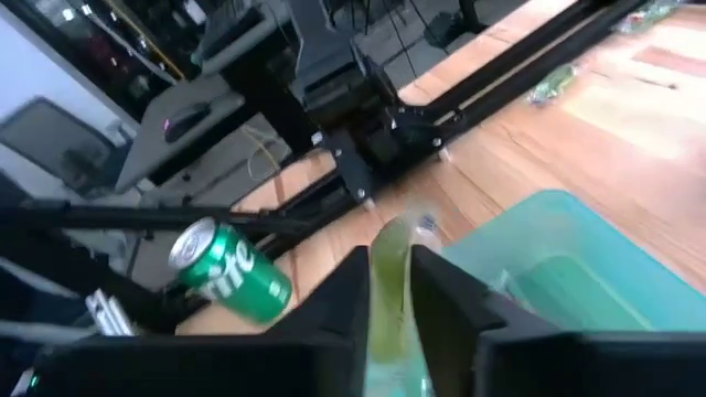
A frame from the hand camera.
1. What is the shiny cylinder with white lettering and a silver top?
A soda can
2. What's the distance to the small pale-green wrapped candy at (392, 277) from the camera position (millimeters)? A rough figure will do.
Around 116 mm.
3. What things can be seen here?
A green soda can, a teal bin, a wooden table, black metal bars, small wrapped items, a computer mouse, a chair and dark gripper fingers are in view.
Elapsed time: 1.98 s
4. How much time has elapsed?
1.98 s
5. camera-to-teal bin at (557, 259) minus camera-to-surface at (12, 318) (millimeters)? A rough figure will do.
Around -950 mm.
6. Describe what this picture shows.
A dark robot gripper holds a blurry yellow-green item by a bin on a wooden table, with a drink can nearby and an office-like room behind.
